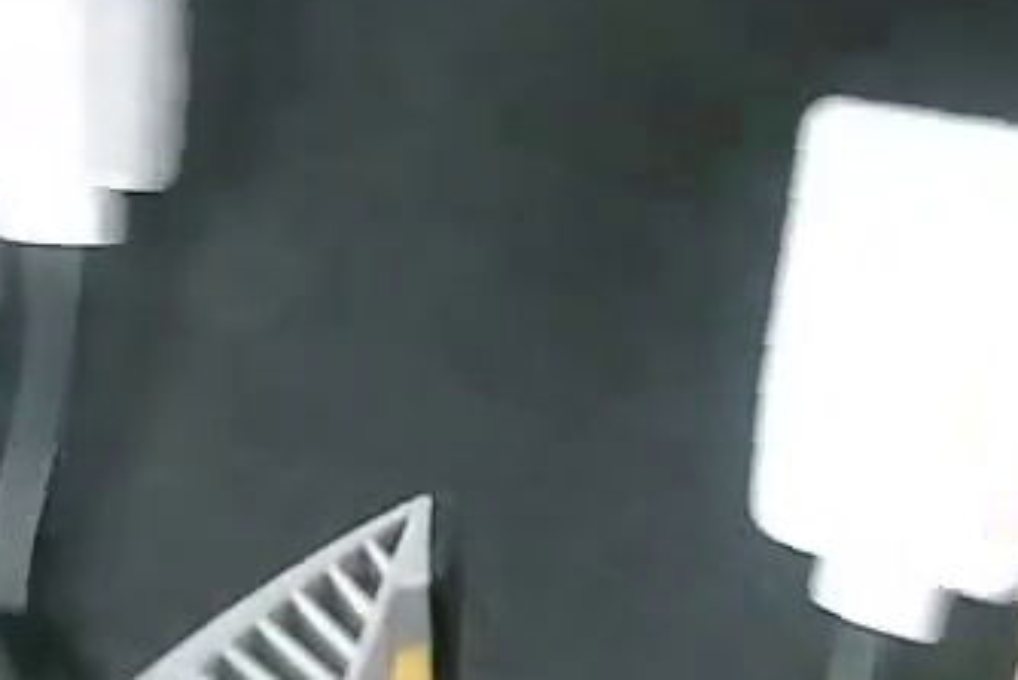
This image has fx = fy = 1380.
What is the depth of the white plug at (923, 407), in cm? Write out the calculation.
Physical size ≈ 5.9 cm
Edges: (888, 632), (970, 120)
Size in the image = sqrt((970 - 888)^2 + (632 - 120)^2) = 519 px
Depth = focal length * physical size / size in the image = 1380 * 5.9 / 519 = 15.7 cm
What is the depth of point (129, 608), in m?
0.194
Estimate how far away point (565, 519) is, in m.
0.181
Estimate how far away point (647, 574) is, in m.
0.179
